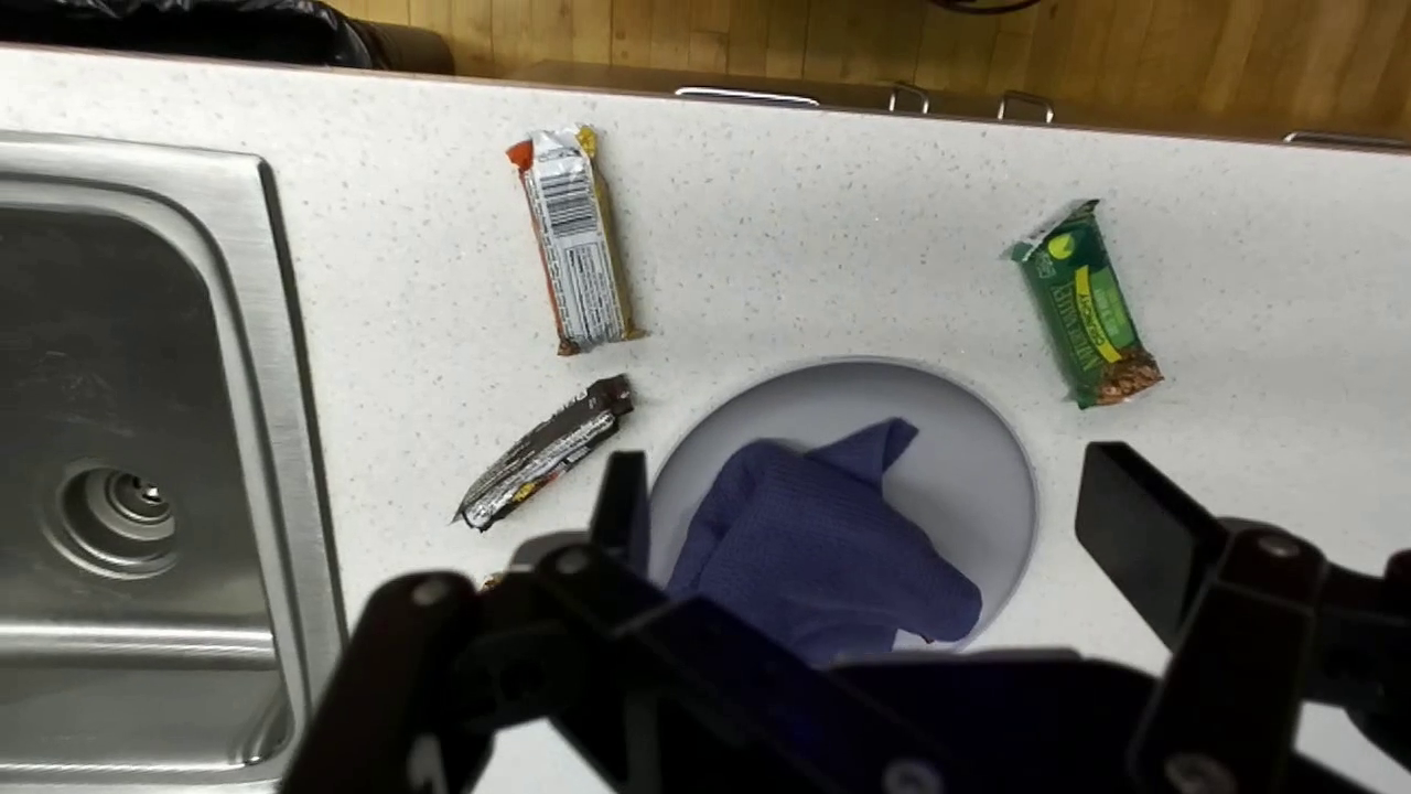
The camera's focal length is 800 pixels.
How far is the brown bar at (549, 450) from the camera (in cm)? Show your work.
Real size ≈ 13.7 cm
Edge pixels: (456, 521), (631, 389)
Size in the image = √((631 - 456)² + (521 - 389)²) = 219 px
Distance = focal length · real size / size in the image = 800 · 13.7 / 219 = 50.0 cm
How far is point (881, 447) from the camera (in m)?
0.492
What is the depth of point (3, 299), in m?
0.571
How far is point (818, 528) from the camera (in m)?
0.462
